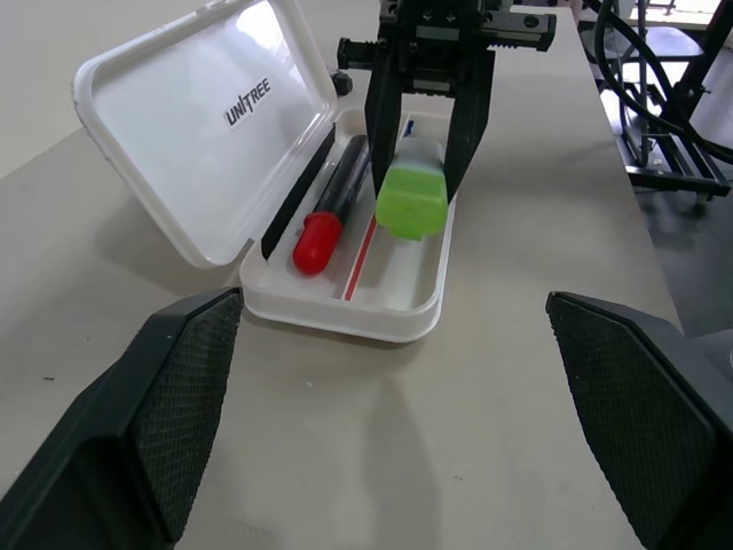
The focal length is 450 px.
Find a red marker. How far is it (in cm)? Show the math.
Pixel: (324, 224)
Edge pixels: (320, 198), (349, 211)
Apparent size = sqrt((349 - 320)**2 + (211 - 198)**2) = 32 px
Real size ~ 1.6 cm
Distance = focal length * real size / apparent size = 450 * 1.6 / 32 = 22.5 cm
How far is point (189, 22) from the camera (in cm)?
18.0
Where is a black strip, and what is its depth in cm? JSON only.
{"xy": [291, 203], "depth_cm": 23.2}
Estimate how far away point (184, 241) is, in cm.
16.6
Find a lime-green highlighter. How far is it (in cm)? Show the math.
Pixel: (414, 194)
Edge pixels: (383, 183), (445, 193)
Apparent size = sqrt((445 - 383)**2 + (193 - 183)**2) = 63 px
Real size ~ 2.6 cm
Distance = focal length * real size / apparent size = 450 * 2.6 / 63 = 18.6 cm
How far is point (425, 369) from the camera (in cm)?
17.1
